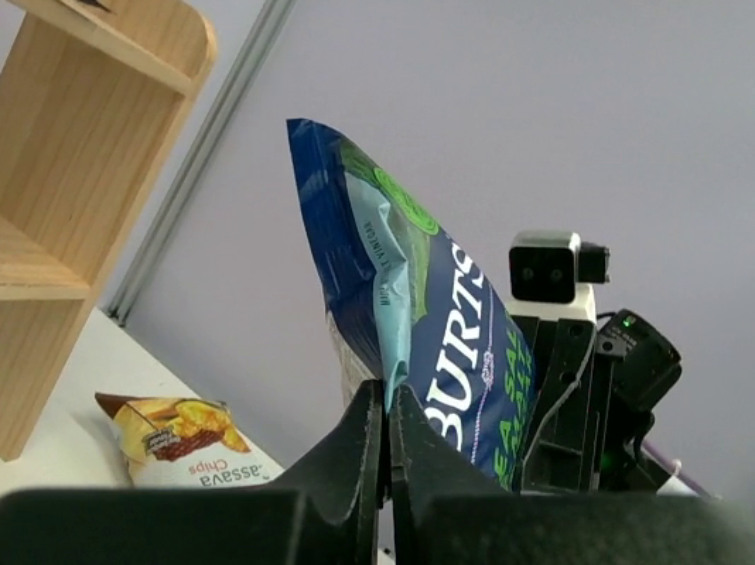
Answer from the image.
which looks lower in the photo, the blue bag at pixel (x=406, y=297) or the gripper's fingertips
the gripper's fingertips
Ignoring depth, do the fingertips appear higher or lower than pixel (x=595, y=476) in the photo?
higher
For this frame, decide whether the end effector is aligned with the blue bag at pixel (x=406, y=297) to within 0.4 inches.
no
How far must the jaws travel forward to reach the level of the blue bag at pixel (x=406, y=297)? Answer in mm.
16 millimetres
